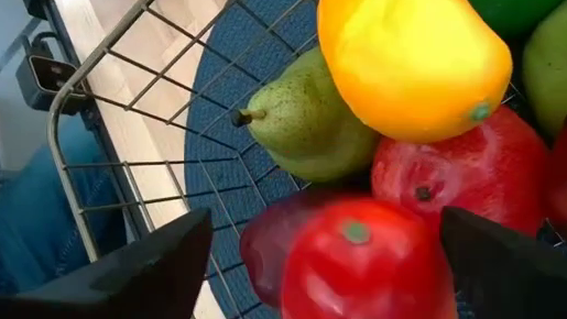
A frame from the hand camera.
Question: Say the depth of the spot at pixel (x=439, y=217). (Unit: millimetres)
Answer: approximately 131 mm

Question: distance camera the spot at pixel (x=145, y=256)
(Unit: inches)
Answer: approximately 2.9 in

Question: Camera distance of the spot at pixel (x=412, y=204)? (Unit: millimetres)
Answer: approximately 136 mm

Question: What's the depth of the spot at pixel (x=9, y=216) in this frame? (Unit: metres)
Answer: approximately 0.556 m

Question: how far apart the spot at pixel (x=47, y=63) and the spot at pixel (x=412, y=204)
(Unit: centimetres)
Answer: approximately 35.2 cm

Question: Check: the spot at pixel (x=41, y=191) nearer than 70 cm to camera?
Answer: yes

